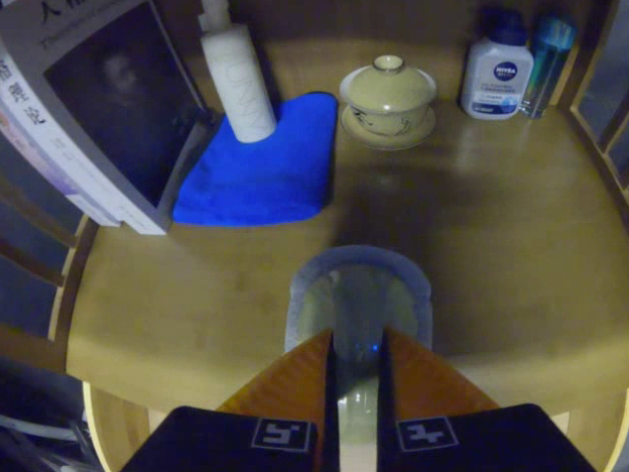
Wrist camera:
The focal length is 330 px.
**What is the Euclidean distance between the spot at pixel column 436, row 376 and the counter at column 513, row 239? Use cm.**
16.2 cm

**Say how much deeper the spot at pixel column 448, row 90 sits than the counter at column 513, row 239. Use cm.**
6.6 cm

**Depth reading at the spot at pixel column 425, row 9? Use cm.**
19.4 cm

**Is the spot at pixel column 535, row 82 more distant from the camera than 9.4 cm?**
Yes

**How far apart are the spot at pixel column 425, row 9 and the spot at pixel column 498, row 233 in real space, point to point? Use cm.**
22.3 cm

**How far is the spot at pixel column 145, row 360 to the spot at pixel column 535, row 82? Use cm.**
45.6 cm

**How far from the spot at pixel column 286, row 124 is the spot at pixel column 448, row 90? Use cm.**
16.8 cm

